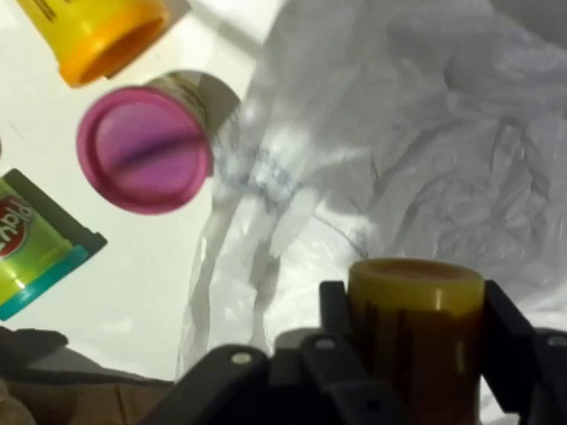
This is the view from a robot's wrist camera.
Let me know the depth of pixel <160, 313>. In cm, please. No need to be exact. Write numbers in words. thirty-three centimetres
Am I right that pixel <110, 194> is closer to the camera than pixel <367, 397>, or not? no
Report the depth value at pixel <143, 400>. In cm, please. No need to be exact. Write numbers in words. thirty-two centimetres
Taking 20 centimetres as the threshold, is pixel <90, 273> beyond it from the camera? yes
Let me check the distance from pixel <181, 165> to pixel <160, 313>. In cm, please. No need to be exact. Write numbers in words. thirteen centimetres
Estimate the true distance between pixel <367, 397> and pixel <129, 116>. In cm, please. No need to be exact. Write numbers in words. sixteen centimetres
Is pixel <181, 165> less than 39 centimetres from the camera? yes
